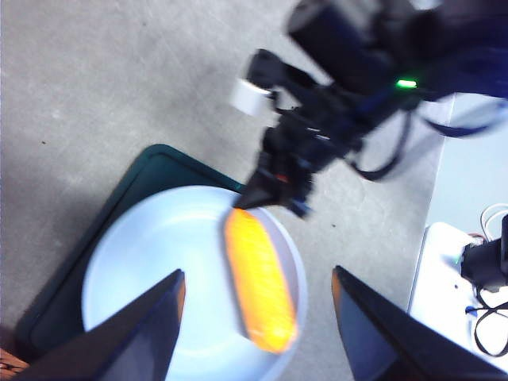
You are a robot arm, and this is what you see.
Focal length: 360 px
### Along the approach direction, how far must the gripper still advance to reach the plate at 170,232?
Around 9.8 in to go.

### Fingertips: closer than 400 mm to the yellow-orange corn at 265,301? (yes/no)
Yes

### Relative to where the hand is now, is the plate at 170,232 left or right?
Left, I think.

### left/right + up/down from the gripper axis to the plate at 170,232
Move the gripper 3.9 in to the left and 4.3 in down.

